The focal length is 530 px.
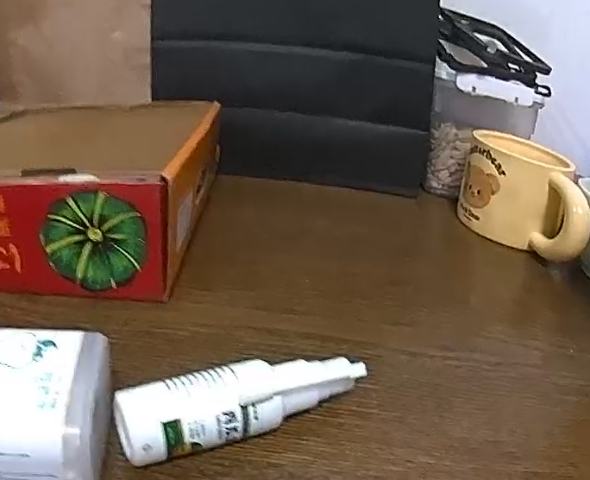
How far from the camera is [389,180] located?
1.564ft

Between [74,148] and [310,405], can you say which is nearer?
[310,405]

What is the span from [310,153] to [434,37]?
0.510ft

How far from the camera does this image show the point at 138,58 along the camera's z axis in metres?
0.486

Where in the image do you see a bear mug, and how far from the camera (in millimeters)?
[520, 205], 396 millimeters

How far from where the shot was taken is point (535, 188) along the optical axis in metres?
0.387

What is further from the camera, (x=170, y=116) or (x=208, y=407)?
(x=170, y=116)

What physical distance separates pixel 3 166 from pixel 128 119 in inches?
5.45

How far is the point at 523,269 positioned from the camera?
1.227 ft

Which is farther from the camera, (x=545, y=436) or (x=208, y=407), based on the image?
(x=545, y=436)

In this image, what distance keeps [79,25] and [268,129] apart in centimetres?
22.1

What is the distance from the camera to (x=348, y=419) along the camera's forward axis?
0.210m

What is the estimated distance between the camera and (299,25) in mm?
435

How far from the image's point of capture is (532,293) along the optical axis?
34.2cm

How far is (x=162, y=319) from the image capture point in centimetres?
26.1

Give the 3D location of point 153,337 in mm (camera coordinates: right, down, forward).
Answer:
(-68, 46, 246)

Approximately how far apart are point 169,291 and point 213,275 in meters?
0.035

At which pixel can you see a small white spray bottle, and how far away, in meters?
(235, 412), 0.177 meters

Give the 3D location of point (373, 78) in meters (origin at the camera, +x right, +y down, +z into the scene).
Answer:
(0.072, -0.142, 0.447)
